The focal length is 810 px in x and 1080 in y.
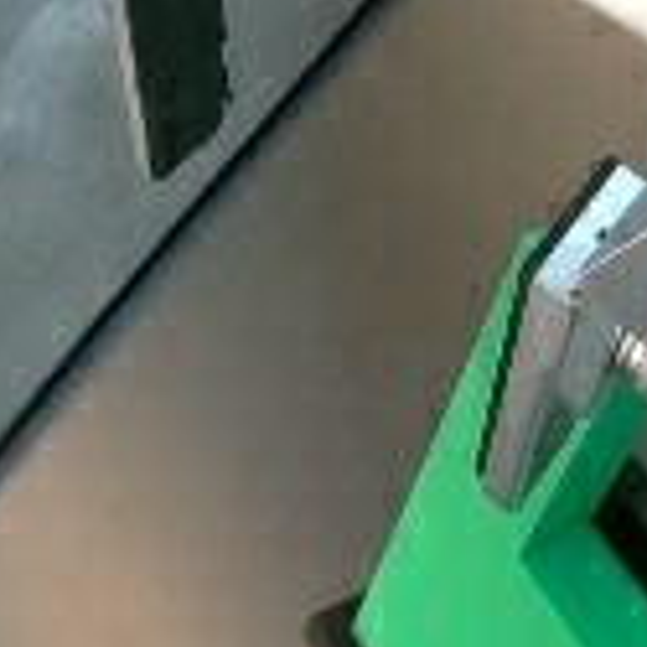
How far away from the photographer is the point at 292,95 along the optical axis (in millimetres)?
338

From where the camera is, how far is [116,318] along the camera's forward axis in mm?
336

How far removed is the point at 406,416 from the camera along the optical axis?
27.3 centimetres

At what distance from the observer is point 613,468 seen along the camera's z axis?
187 millimetres

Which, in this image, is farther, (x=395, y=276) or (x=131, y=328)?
(x=131, y=328)

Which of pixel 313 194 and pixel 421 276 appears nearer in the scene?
pixel 421 276

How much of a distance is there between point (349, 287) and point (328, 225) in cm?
2.3

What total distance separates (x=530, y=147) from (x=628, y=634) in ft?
0.488

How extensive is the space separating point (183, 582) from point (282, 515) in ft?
0.135

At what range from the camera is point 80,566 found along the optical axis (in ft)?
0.991

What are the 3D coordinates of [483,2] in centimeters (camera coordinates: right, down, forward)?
(6.0, -8.9, 31.8)

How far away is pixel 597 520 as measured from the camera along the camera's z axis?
0.203m

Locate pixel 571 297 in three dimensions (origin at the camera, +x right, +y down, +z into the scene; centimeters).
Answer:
(3.5, -0.2, 11.7)

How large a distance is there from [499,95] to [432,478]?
5.59 inches

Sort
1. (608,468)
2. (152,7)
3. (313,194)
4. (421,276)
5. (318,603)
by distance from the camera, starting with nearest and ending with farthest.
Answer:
1. (152,7)
2. (608,468)
3. (318,603)
4. (421,276)
5. (313,194)

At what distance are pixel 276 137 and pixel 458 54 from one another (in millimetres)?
74

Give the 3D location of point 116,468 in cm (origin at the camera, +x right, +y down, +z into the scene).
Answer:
(-8.1, 4.3, 31.1)

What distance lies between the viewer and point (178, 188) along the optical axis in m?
0.329

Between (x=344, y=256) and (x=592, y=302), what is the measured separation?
7.52 inches

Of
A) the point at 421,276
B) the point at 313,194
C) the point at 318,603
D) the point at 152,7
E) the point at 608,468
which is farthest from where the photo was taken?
the point at 313,194

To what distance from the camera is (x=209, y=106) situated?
0.516 feet

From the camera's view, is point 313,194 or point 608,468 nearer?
point 608,468

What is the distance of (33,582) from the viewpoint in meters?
0.308
